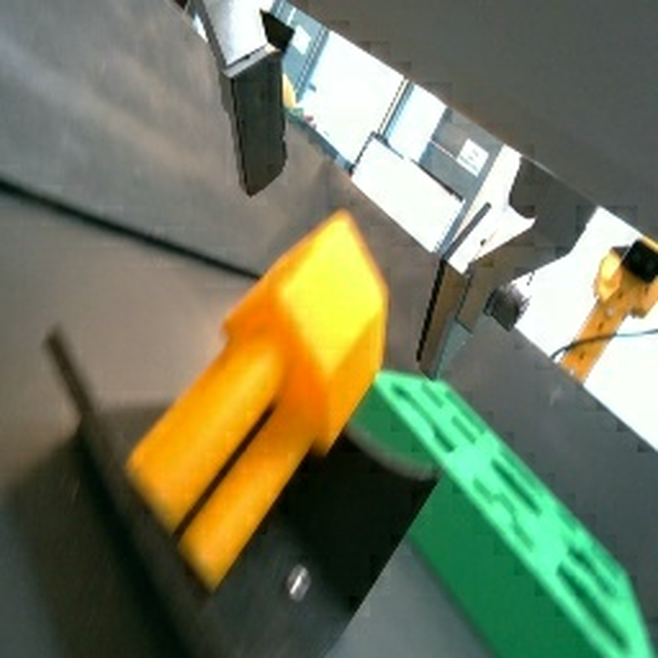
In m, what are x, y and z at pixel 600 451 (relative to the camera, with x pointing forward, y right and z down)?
(0.506, 0.355, 0.117)

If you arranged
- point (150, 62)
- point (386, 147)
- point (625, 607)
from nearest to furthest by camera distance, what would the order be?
point (625, 607)
point (150, 62)
point (386, 147)

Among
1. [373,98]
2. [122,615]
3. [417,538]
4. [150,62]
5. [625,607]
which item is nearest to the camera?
[122,615]

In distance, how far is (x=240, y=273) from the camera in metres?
0.468

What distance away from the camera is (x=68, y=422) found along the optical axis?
0.170 m

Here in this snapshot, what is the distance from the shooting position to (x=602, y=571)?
342 millimetres

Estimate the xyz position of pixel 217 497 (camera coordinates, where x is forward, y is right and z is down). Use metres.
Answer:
(0.146, -0.038, 0.046)

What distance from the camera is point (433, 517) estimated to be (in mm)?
276

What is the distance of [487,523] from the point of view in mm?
258

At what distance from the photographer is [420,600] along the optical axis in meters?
0.242

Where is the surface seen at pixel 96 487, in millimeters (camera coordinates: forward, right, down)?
(156, -89, 47)

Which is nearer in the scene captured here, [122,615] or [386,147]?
[122,615]

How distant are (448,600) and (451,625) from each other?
0.019 m

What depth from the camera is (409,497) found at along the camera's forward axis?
6.88 inches

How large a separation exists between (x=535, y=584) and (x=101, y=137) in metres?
0.396

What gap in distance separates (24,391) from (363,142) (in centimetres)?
308.6

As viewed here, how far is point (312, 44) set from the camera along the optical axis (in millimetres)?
3256

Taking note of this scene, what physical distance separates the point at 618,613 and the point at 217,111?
1.676 ft

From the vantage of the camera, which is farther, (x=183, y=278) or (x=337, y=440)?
(x=183, y=278)

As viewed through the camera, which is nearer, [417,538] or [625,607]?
[417,538]

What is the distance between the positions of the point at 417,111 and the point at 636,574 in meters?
2.908

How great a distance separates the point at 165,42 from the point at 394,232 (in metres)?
0.391

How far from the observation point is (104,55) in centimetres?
33.7
